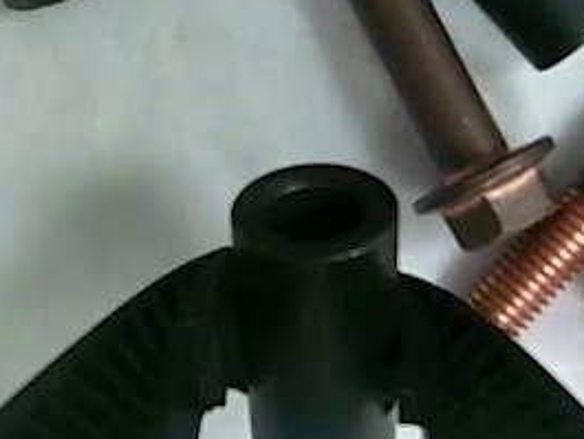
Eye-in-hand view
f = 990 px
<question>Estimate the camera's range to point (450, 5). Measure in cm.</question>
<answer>approximately 15.0 cm</answer>
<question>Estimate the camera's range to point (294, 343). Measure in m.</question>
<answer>approximately 0.119 m</answer>
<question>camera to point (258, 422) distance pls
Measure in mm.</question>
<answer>approximately 133 mm</answer>
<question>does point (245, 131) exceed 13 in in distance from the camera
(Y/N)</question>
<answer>N</answer>
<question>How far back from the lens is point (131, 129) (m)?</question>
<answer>approximately 0.152 m</answer>
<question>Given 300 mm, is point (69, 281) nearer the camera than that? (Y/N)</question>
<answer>Y</answer>
